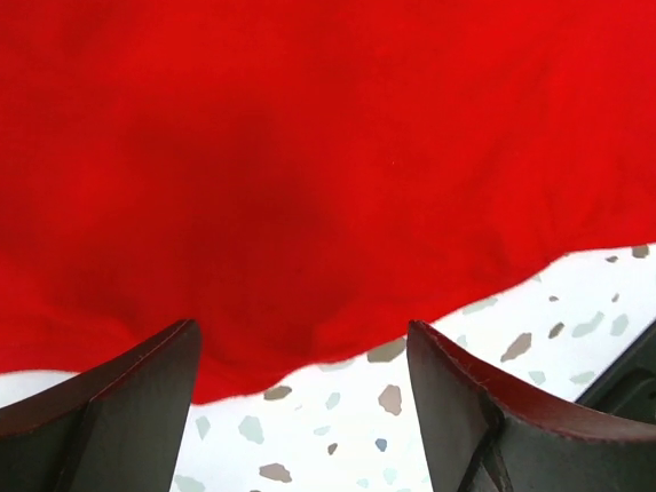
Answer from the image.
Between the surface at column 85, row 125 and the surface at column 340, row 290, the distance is 11.6 cm.
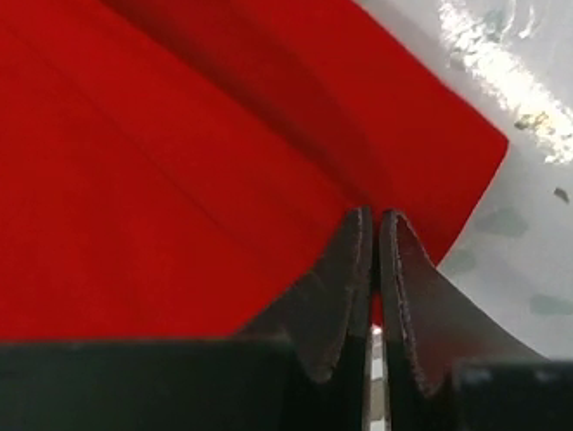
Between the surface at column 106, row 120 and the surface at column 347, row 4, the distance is 7.7 cm.
